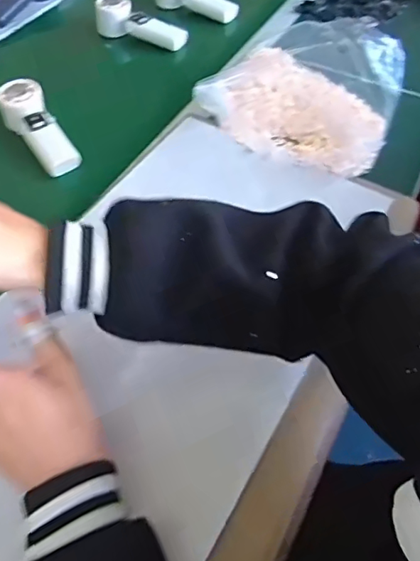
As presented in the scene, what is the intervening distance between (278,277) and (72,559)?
214 mm

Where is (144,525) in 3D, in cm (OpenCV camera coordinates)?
(-4.5, 15.7, 38.5)

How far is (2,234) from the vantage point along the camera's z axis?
31.9cm

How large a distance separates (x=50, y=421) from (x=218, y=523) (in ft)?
0.519

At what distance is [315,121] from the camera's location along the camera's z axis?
68.4cm

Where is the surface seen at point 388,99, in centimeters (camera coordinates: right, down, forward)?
(25.5, -26.2, 71.7)

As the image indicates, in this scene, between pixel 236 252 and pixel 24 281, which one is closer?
pixel 24 281

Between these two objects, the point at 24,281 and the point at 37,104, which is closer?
the point at 24,281

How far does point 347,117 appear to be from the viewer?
0.684m

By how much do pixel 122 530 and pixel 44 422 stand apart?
0.084 meters

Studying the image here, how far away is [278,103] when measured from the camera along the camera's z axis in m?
0.706

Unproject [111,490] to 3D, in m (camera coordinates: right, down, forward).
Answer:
(-0.068, 0.138, 0.391)

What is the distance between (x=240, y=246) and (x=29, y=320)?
6.44 inches

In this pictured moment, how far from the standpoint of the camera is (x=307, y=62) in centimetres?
77.7

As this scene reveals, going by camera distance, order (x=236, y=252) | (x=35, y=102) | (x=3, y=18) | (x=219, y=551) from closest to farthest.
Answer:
(x=236, y=252)
(x=219, y=551)
(x=35, y=102)
(x=3, y=18)

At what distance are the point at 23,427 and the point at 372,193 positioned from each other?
45.6 centimetres

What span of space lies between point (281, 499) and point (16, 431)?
20.1 centimetres

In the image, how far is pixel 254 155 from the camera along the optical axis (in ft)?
2.152

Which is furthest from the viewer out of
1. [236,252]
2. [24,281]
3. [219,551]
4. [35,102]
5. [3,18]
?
[3,18]

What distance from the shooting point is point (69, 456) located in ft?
1.260

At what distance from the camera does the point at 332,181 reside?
24.51 inches

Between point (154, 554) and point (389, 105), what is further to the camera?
point (389, 105)

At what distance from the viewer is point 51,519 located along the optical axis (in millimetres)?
386
